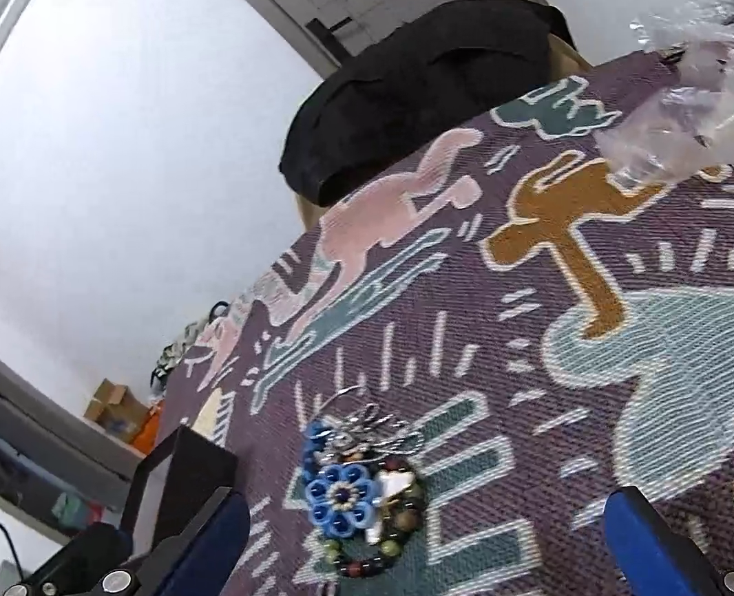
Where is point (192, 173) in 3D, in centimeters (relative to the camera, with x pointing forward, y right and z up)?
(167.9, -75.8, 55.9)

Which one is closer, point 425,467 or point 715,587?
point 715,587

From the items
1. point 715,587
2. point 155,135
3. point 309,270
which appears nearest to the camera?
point 715,587

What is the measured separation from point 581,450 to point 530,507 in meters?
0.032

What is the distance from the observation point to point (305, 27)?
1.364 metres

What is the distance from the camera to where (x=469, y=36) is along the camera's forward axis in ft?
1.678

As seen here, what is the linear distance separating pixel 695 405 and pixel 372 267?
306mm

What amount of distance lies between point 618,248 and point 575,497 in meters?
0.141

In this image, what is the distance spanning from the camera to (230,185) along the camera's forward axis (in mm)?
1722

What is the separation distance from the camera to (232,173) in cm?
169.3

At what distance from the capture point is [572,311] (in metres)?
0.200

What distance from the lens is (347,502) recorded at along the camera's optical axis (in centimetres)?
19.4

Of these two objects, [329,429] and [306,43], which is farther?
[306,43]

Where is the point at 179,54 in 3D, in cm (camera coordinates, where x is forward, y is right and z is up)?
(139.1, -77.6, 100.5)

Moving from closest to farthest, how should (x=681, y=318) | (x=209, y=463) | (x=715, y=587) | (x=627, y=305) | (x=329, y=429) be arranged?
(x=715, y=587), (x=681, y=318), (x=627, y=305), (x=329, y=429), (x=209, y=463)

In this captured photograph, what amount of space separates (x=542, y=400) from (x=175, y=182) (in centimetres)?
186.6

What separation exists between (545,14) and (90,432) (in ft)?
9.855

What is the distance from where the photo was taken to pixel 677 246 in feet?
0.580

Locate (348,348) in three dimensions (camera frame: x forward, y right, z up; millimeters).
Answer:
(327, -15, -39)

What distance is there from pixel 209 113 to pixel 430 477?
1.742 metres

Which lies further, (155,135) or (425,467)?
(155,135)

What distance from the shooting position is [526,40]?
48.1 centimetres

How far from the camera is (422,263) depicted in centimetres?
33.7
